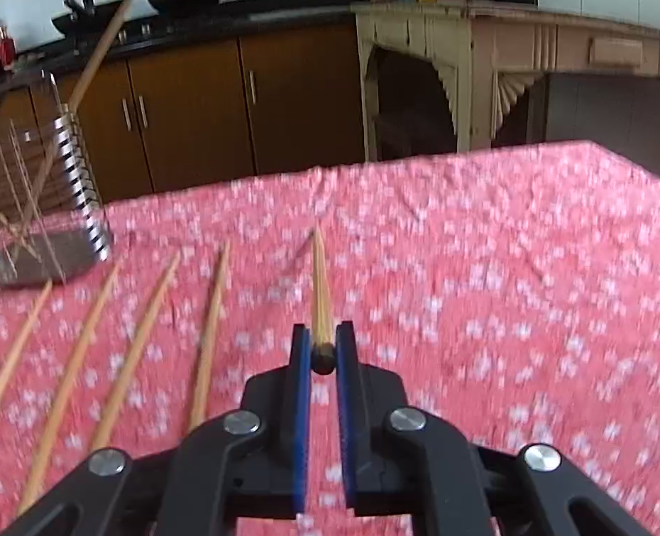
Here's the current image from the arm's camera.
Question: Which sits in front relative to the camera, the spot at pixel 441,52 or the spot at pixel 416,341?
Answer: The spot at pixel 416,341.

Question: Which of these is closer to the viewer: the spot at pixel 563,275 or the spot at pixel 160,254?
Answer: The spot at pixel 563,275.

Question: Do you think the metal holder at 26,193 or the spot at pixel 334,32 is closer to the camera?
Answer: The metal holder at 26,193.

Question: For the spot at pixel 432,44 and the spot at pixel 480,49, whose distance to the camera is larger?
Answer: The spot at pixel 432,44.

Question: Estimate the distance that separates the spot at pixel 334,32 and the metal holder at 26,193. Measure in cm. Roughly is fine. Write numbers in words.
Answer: One hundred twenty-eight centimetres.

